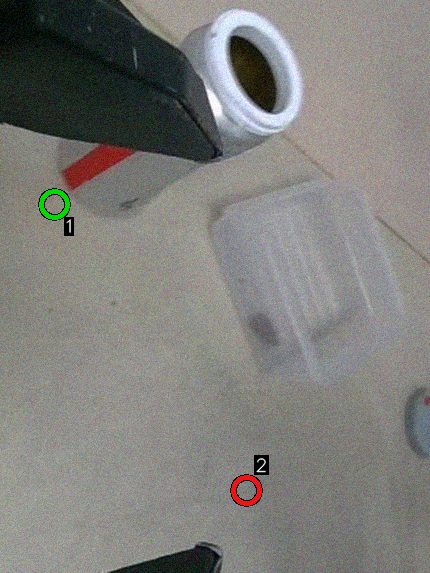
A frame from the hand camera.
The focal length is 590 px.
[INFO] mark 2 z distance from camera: 30 cm
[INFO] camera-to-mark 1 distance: 26 cm
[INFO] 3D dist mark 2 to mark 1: 17 cm
